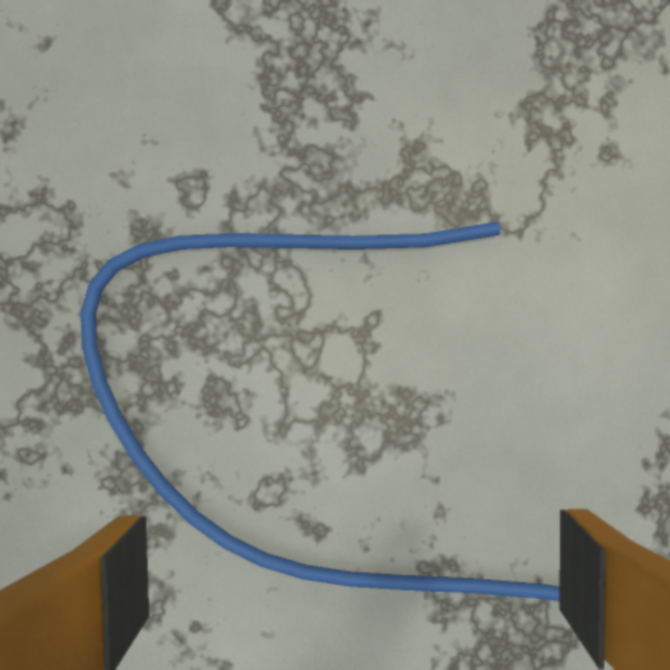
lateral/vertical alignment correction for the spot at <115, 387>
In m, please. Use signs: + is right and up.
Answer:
-0.080, 0.029
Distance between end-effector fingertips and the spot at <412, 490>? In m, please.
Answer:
0.070
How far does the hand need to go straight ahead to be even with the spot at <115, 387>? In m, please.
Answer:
0.068
